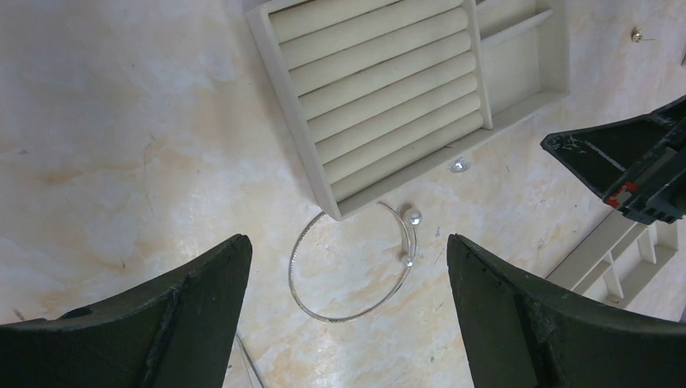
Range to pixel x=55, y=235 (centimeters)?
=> 19.8 centimeters, roughly.
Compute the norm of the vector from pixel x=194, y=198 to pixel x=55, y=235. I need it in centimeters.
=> About 7.2 centimeters apart.
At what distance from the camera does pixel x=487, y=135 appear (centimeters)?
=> Around 28.3 centimeters.
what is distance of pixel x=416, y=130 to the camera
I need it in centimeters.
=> Somewhere near 26.0 centimeters.
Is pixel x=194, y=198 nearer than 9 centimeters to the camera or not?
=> no
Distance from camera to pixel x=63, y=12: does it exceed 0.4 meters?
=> no
